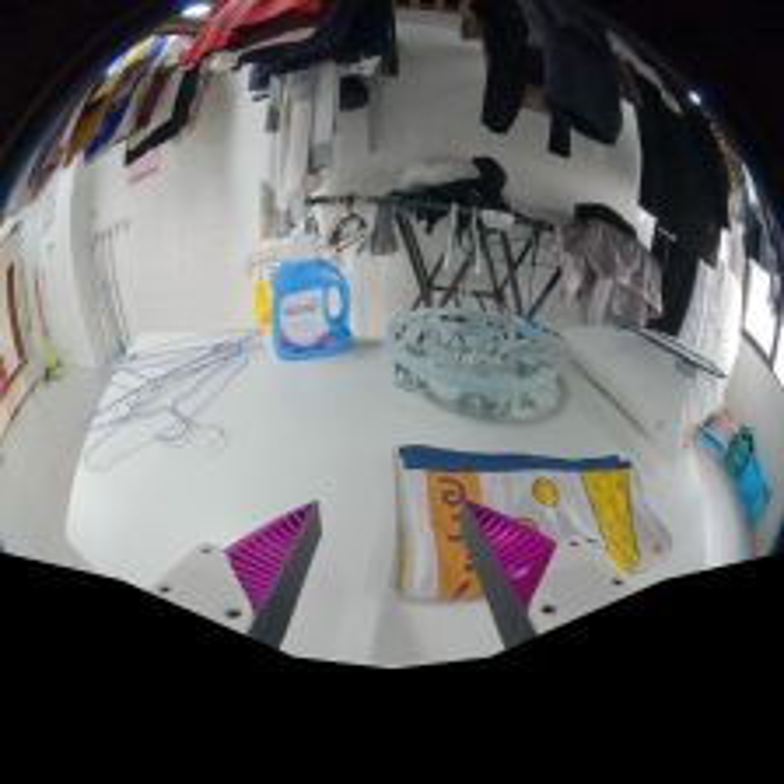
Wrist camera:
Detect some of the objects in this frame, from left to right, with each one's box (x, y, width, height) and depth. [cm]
blue detergent bottle: [273, 234, 81, 126]; 53.9 cm
black drying rack: [304, 192, 256, 126]; 148.7 cm
gray garment: [371, 200, 28, 56]; 118.3 cm
black garment: [392, 158, 119, 76]; 103.3 cm
folded patterned cloth: [396, 448, 276, 154]; 30.2 cm
gray garment: [556, 220, 106, 106]; 86.0 cm
black garment: [574, 203, 63, 35]; 98.8 cm

